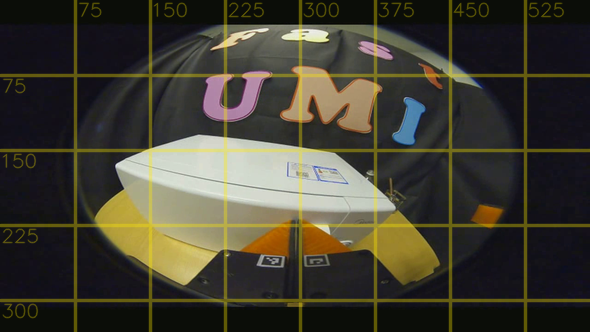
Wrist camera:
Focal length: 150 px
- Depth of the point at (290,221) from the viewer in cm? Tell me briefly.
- 13.7 centimeters.
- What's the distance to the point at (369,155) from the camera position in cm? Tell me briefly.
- Around 59.6 centimeters.
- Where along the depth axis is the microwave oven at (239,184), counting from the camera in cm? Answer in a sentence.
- It's roughly 14.6 centimeters from the lens.
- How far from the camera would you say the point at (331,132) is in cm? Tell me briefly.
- Close to 55.7 centimeters.
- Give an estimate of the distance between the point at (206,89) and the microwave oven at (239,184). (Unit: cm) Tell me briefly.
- approx 62.8 centimeters
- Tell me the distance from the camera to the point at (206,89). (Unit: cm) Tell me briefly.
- 48.0 centimeters or so.
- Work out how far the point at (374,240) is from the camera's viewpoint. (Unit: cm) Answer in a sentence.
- The point at (374,240) sits about 35.9 centimeters away.
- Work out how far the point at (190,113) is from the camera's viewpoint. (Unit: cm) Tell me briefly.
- 52.2 centimeters from the camera.
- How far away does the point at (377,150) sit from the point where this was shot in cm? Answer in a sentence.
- I'd say 58.2 centimeters.
